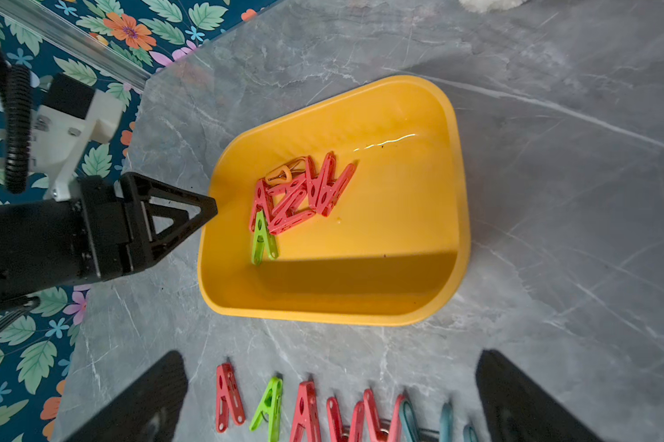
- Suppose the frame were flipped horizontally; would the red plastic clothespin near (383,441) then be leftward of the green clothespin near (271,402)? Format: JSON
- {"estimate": "yes"}
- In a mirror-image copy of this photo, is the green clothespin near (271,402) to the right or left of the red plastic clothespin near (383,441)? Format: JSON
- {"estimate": "right"}
